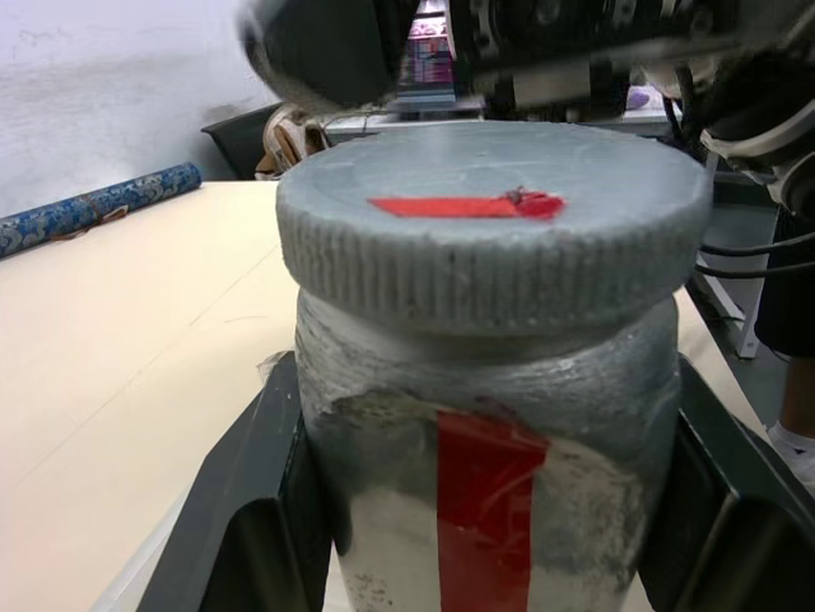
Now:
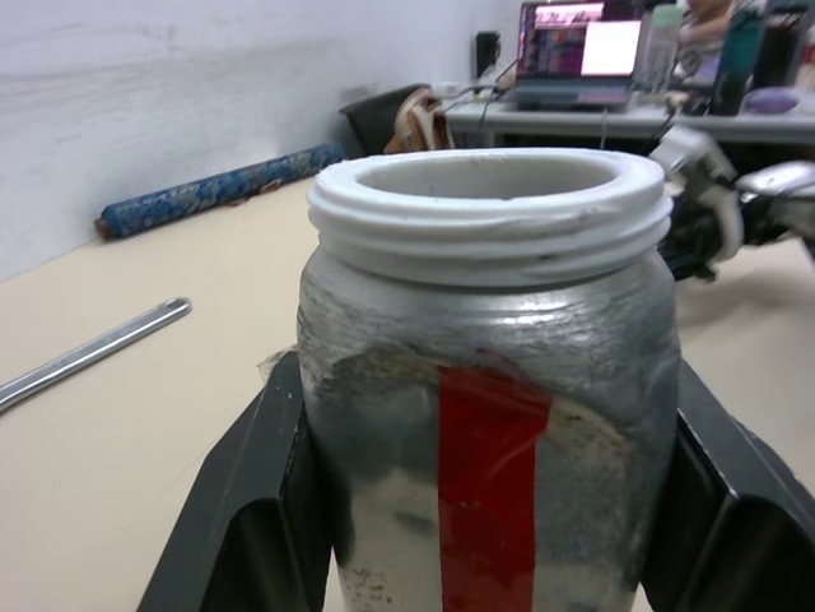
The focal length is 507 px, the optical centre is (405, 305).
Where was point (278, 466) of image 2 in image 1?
on the gripper
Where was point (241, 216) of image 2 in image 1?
[72, 249]
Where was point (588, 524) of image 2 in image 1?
on the gripper
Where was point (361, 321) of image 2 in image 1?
moved
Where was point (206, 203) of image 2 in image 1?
[32, 238]
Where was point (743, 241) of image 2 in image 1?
hidden
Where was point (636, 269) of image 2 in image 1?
on the gripper
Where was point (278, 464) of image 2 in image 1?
on the gripper
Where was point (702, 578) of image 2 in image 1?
on the gripper
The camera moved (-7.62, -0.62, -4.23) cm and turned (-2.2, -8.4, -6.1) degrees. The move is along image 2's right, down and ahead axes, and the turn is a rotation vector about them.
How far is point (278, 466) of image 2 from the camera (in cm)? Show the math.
In image 1: it moves with the camera, so can't triangulate
Depth ≈ 6.1 cm
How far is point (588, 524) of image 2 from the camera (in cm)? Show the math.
In image 1: it moves with the camera, so can't triangulate
Depth ≈ 6.0 cm
